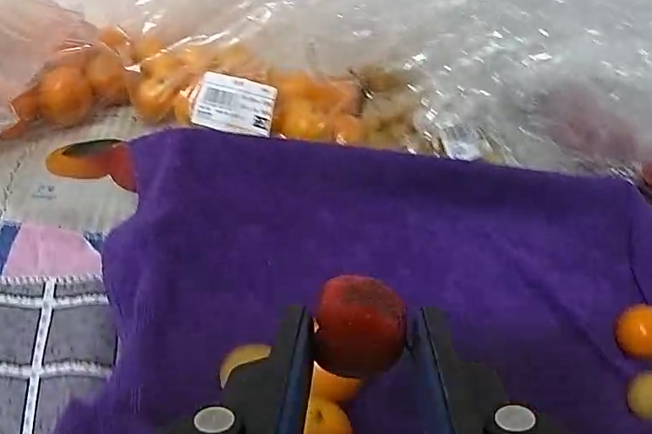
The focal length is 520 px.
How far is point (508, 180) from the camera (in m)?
0.336
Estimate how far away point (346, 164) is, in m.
0.307
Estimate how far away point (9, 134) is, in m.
0.287
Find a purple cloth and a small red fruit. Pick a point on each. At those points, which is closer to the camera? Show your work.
Purple cloth: pixel (531, 260), depth ≈ 31.9 cm
Small red fruit: pixel (362, 317), depth ≈ 11.2 cm
Comparison: 11.2 < 31.9
Closer to the camera: small red fruit
